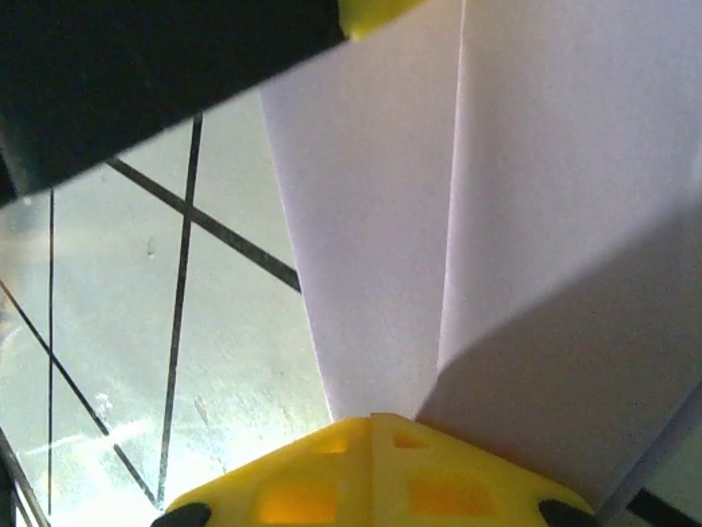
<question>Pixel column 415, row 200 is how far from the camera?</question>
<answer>Approx. 9 centimeters.</answer>
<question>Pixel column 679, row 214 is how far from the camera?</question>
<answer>Approx. 6 centimeters.</answer>
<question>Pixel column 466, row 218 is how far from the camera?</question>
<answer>Approx. 8 centimeters.</answer>
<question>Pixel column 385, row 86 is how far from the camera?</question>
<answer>Approx. 9 centimeters.</answer>
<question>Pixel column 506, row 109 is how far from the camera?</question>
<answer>Approx. 7 centimeters.</answer>
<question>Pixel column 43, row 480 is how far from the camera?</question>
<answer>Approx. 27 centimeters.</answer>
